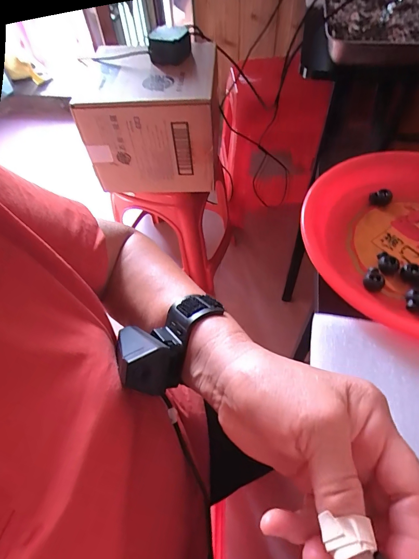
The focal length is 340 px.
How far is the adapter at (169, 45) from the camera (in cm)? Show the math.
Edge pixels: (148, 45), (191, 45)
True span ≈ 8.8 cm
Span in pixels = 191 − 148 = 43 px
Distance from the camera = focal length × true span / span in pixels = 340 × 8.8 / 43 = 69.6 cm
